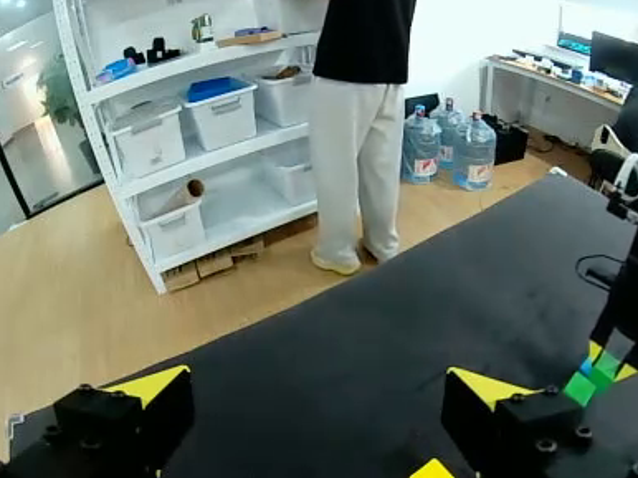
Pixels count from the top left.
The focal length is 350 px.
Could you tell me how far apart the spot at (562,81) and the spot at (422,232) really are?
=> Estimated: 156cm.
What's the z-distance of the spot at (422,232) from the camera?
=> The camera is 167cm from the spot at (422,232).
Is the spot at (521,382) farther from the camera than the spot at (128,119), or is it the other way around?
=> It's the spot at (128,119).
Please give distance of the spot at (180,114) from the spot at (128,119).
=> Roughly 22cm.
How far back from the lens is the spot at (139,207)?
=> Estimated at 142cm.
